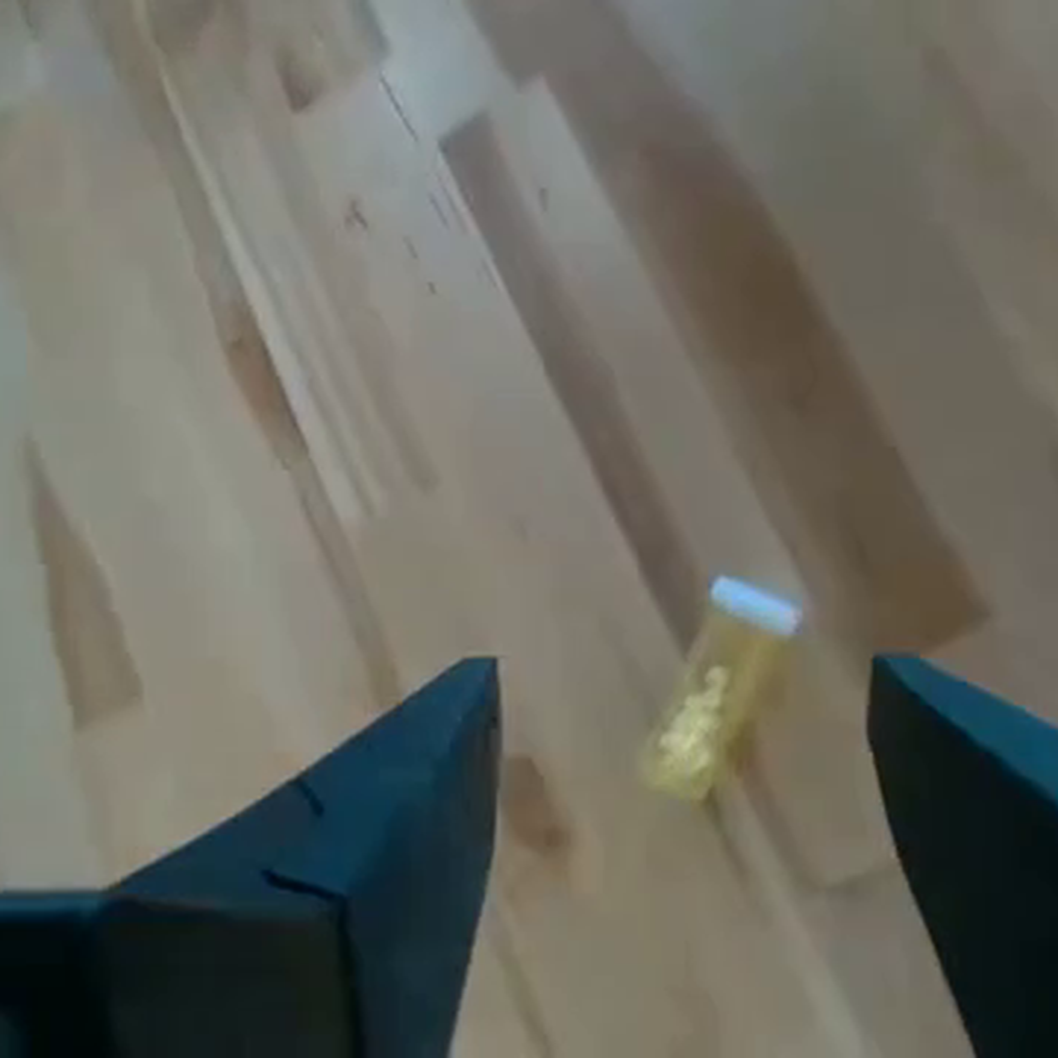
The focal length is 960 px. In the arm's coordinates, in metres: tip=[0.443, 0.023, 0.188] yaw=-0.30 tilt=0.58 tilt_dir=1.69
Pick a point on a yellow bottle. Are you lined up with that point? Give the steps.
Yellow bottle: at (730, 674)
Where the gripper would land: (805, 689)
Offset right in the image ≈ -0.022 m
Offset up in the image ≈ 0.005 m
Image right, in the arm's axes = (cos(yaw), sin(yaw)) = (cos(-0.30), sin(-0.30)) = (0.955, -0.296)
Image up, in the arm's axes = (-sin(yaw), cos(yaw)) = (0.296, 0.955)
Move = offset right × image right + offset up × image up = -0.022 × (0.955, -0.296) + 0.005 × (0.296, 0.955) = (-0.020, 0.011) m
New position = tip + move = (0.443, 0.023) + (-0.020, 0.011) = (0.423, 0.034) m
Length of the move = √((-0.020)² + 0.011²) = 0.023 m
Lined up (within 0.02 m)? 0.023 ≥ 0.02, so no
